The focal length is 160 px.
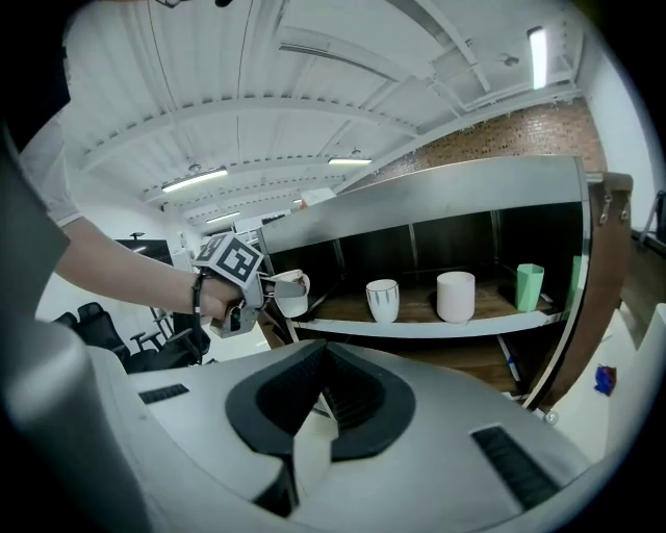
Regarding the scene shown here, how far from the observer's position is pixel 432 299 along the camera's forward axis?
0.399 meters

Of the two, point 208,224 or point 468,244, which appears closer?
point 468,244

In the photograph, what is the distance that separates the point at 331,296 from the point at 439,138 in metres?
3.978

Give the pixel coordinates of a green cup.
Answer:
(529,286)

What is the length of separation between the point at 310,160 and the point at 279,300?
3.954m

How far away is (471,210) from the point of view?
185 millimetres

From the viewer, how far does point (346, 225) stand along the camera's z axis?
0.288m

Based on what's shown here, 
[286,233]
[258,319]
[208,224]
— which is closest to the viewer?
[286,233]

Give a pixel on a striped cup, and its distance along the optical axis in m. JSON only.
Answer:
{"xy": [382, 299], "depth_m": 0.339}

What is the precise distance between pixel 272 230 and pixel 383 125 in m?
3.276

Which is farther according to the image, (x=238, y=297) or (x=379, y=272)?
(x=379, y=272)

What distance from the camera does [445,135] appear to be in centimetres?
223.5

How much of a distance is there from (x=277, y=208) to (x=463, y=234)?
5453mm

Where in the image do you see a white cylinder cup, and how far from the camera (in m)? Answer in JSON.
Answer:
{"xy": [456, 297], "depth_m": 0.269}

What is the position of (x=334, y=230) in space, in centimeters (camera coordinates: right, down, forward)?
(0.6, -6.8, 30.1)

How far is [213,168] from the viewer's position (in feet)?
7.796

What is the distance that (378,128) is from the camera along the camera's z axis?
2.504 meters

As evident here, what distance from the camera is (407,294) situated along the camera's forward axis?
47.4 cm

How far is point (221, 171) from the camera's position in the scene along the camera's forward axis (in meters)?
2.011

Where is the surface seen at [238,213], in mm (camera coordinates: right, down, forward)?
(-2963, -1649, 4498)
